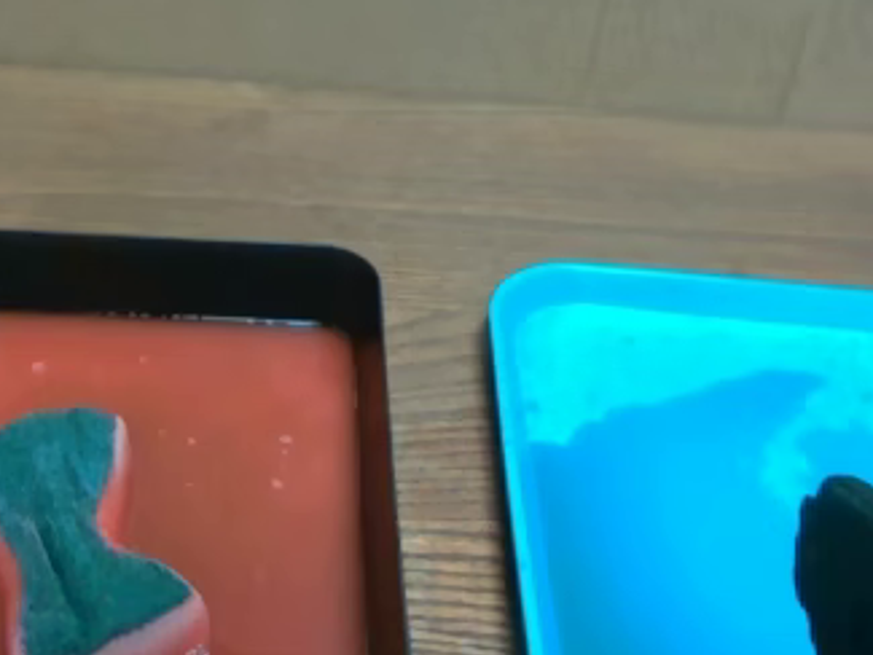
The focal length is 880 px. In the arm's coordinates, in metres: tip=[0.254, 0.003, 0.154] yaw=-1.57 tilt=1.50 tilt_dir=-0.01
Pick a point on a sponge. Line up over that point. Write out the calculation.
Sponge: pixel (103, 610)
Going straight down, the gripper lands: below the picture
Offset right in the picture ≈ -0.058 m
Offset up in the picture ≈ 0.077 m
Picture right, in the arm's axes = (cos(yaw), sin(yaw)) = (cos(-1.57), sin(-1.57)) = (0.001, -1.000)
Picture up, in the arm's axes = (-sin(yaw), cos(yaw)) = (1.000, 0.001)
Move = offset right × picture right + offset up × picture up = -0.058 × (0.001, -1.000) + 0.077 × (1.000, 0.001) = (0.077, 0.058) m
New position = tip + move = (0.254, 0.003) + (0.077, 0.058) = (0.331, 0.061) m
Distance to move = √(0.077² + 0.058²) = 0.096 m
Lined up before moving (within 0.02 m)? 0.096 ≥ 0.02, so no
